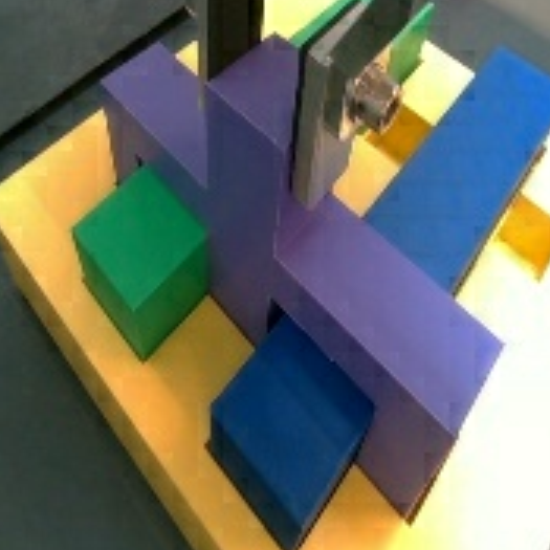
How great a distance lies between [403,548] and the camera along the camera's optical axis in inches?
6.46

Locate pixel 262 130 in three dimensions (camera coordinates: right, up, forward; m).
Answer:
(-0.003, 0.029, 0.132)

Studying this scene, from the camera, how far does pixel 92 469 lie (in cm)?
21.4

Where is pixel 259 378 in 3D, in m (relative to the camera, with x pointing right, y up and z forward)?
(-0.005, -0.024, 0.152)

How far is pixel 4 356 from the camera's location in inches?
9.16

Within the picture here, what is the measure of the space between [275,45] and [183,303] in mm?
79

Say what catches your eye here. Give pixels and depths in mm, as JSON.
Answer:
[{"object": "green bar", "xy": [146, 249], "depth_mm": 172}, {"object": "yellow board", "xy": [36, 218], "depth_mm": 205}, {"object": "blue bar", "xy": [303, 422], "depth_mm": 148}]

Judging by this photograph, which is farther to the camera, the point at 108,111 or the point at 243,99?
the point at 108,111

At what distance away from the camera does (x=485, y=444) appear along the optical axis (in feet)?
0.598

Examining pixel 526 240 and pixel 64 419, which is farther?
pixel 526 240

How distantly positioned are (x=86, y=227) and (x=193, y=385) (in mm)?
58

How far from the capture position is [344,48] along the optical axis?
11.0cm

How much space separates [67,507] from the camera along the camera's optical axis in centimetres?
20.7

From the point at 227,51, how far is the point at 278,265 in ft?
0.169

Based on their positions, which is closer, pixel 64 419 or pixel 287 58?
pixel 287 58

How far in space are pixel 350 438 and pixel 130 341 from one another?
0.084 m

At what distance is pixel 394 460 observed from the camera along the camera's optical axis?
0.158 metres

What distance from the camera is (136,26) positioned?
0.334 meters
